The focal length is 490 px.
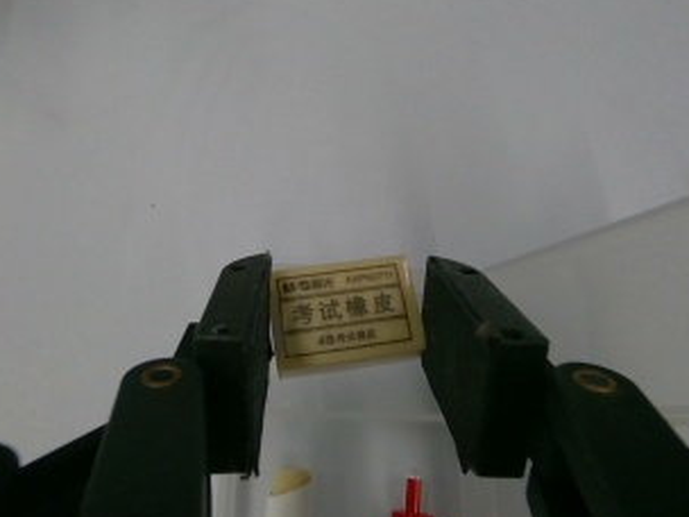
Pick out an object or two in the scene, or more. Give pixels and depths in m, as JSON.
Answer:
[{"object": "eraser", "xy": [345, 316], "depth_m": 0.089}]

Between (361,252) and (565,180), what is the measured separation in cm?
8.1

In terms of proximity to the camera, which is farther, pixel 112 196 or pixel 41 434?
pixel 112 196

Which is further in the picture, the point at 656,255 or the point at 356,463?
the point at 356,463

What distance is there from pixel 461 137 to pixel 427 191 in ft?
0.090

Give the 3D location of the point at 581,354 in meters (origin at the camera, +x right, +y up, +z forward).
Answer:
(0.055, -0.022, 0.119)

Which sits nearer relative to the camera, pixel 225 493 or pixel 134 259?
pixel 225 493

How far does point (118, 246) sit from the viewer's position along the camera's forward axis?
16.3 cm

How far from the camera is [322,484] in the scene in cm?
14.5

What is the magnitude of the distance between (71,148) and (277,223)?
0.083m

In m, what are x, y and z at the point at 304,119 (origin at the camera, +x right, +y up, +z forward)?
(-0.015, 0.053, 0.186)

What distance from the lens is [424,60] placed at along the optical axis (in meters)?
0.201

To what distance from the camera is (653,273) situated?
0.354 feet

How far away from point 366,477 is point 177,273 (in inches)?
3.46

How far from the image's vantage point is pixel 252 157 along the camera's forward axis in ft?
0.587

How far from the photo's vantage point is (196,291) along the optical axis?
16.0 cm

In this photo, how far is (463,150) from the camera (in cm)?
18.8

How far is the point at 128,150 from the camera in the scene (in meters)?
0.175
